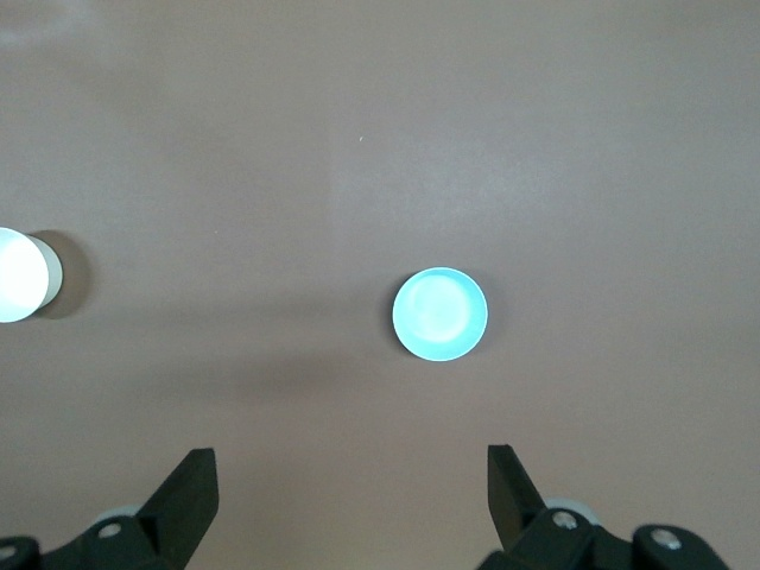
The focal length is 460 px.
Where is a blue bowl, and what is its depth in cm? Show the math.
Pixel: (439, 314)
Endpoints: (392, 314), (488, 314)
Apparent size = 488 - 392 = 96 px
Real size ≈ 12.3 cm
Distance = focal length × real size / apparent size = 460 × 12.3 / 96 = 58.9 cm
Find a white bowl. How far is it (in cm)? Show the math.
Pixel: (17, 276)
Endpoints: (32, 236), (32, 315)
Apparent size = 315 - 236 = 79 px
Real size ≈ 9.8 cm
Distance = focal length × real size / apparent size = 460 × 9.8 / 79 = 57.1 cm
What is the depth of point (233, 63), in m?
0.58
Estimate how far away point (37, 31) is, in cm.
57.8
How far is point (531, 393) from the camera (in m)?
0.63
